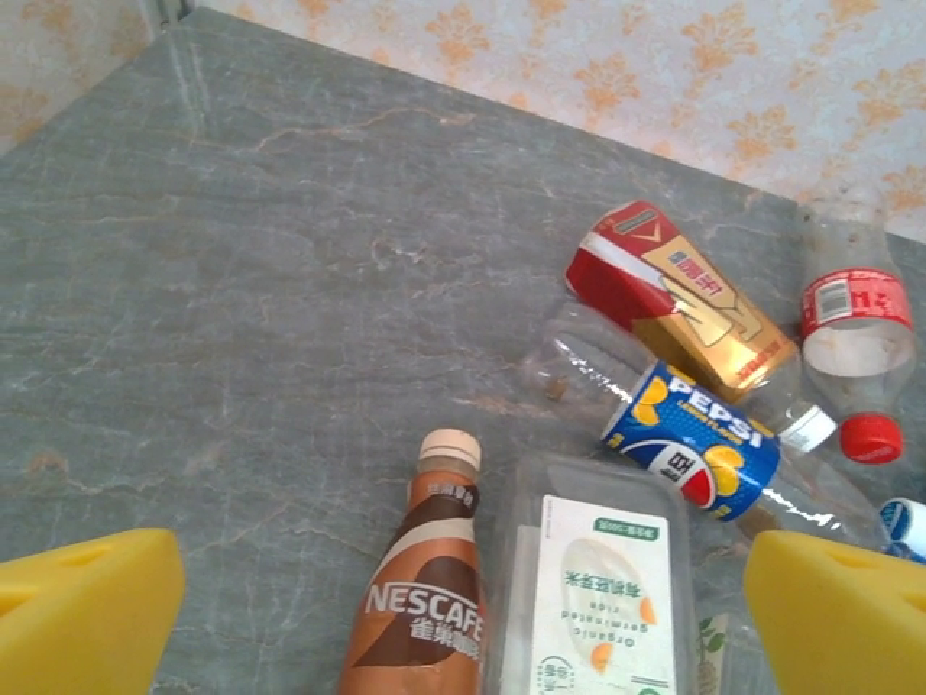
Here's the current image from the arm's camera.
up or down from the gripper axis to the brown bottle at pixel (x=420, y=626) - Down.
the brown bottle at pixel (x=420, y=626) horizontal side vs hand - Left.
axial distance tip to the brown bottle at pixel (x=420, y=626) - 8.0 cm.
